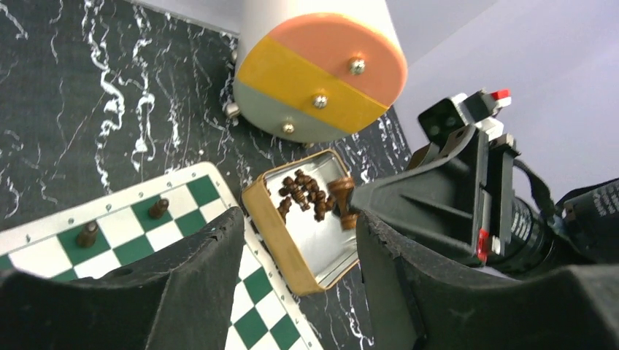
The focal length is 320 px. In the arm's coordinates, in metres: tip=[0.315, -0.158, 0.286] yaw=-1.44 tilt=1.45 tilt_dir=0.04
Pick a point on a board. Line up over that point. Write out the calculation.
Board: pixel (39, 249)
Where the gripper would land: (142, 297)
Error right in the image ≈ -0.100 m
Error up in the image ≈ 0.031 m
Image right, in the arm's axes = (cos(yaw), sin(yaw)) = (cos(-1.44), sin(-1.44)) = (0.130, -0.991)
Image up, in the arm's axes = (-sin(yaw), cos(yaw)) = (0.991, 0.130)
Move = error right * image right + error up * image up = -0.100 * (0.130, -0.991) + 0.031 * (0.991, 0.130) = (0.018, 0.103) m
New position = tip + move = (0.315, -0.158) + (0.018, 0.103) = (0.333, -0.055) m
Length of the move = sqrt(0.018^2 + 0.103^2) = 0.105 m
Lined up before moving (within 0.02 m)? 0.105 >= 0.02, so no
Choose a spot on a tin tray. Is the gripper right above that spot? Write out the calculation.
Tin tray: pixel (312, 247)
Where the gripper would land: (142, 297)
Error right in the image ≈ 0.233 m
Error up in the image ≈ 0.103 m
Image right, in the arm's axes = (cos(yaw), sin(yaw)) = (cos(-1.44), sin(-1.44)) = (0.130, -0.991)
Image up, in the arm's axes = (-sin(yaw), cos(yaw)) = (0.991, 0.130)
Move = error right * image right + error up * image up = 0.233 * (0.130, -0.991) + 0.103 * (0.991, 0.130) = (0.132, -0.218) m
New position = tip + move = (0.315, -0.158) + (0.132, -0.218) = (0.447, -0.376) m
Length of the move = sqrt(0.132^2 + (-0.218)^2) = 0.255 m
Lined up (within 0.02 m)? 0.255 >= 0.02, so no
